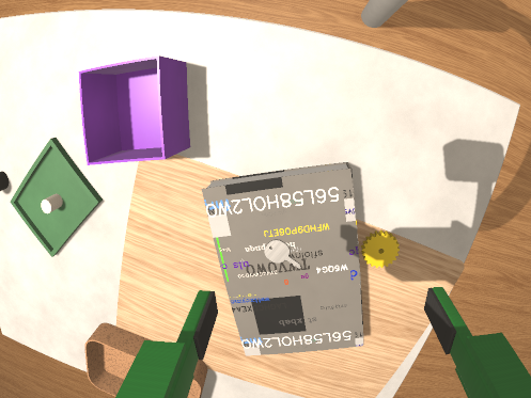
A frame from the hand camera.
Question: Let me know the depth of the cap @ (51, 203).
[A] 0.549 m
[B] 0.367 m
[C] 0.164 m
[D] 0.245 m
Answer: [B]

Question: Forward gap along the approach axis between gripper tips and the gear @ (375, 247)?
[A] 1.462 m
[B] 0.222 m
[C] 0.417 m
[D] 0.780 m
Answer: [B]

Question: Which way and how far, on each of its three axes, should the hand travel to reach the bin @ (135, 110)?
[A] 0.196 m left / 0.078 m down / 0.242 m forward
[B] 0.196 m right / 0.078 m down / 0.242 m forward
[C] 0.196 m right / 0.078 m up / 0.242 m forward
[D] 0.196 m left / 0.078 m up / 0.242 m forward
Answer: [D]

